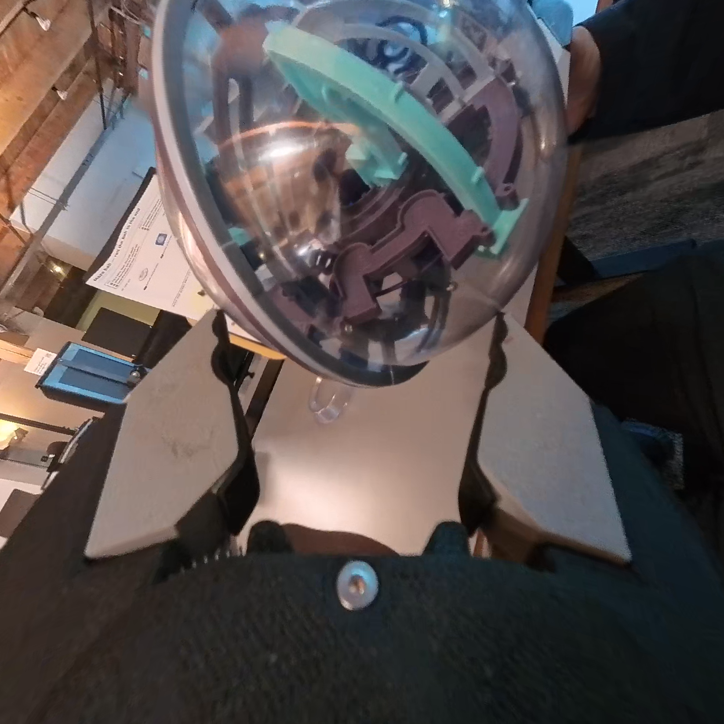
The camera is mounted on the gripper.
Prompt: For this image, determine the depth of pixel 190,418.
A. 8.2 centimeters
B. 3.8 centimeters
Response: A.

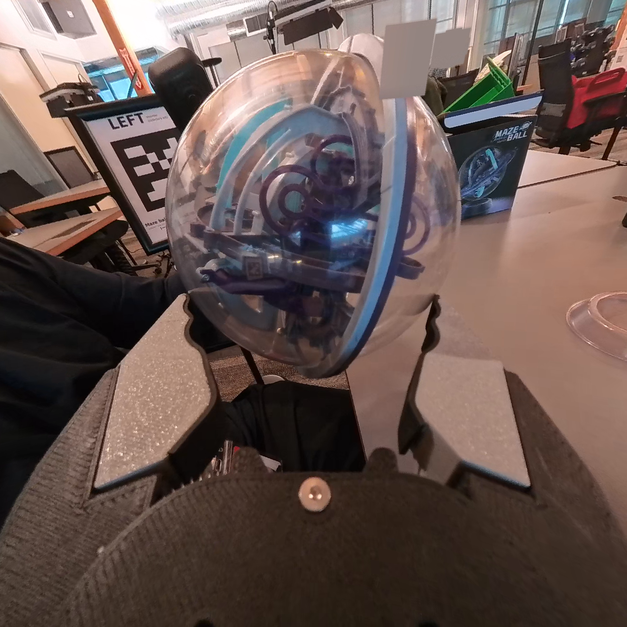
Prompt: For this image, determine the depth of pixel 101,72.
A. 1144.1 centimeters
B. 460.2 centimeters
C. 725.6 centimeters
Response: B.

